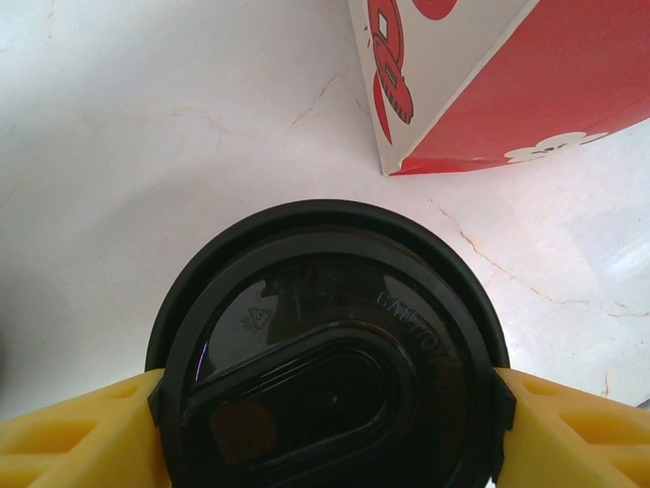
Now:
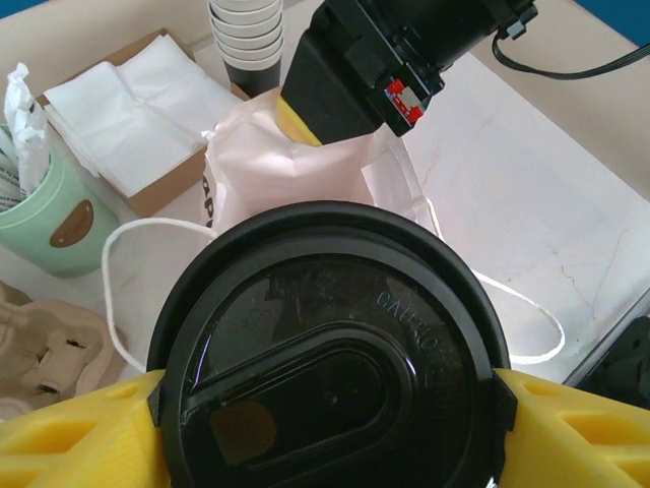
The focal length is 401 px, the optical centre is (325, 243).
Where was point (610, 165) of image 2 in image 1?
out of view
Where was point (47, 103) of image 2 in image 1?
out of view
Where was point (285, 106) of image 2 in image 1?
out of view
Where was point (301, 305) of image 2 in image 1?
moved
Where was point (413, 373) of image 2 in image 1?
moved
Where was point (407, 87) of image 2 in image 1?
moved
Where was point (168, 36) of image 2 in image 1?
out of view
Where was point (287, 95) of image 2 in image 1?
moved
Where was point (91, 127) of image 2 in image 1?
out of view
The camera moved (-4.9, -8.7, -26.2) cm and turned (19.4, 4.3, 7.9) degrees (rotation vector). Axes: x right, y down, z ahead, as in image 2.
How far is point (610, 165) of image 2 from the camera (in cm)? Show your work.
In image 1: out of view, so can't triangulate
Depth by eye: about 61.5 cm
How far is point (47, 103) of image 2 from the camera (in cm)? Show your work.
In image 1: out of view, so can't triangulate
Depth by eye: about 52.7 cm
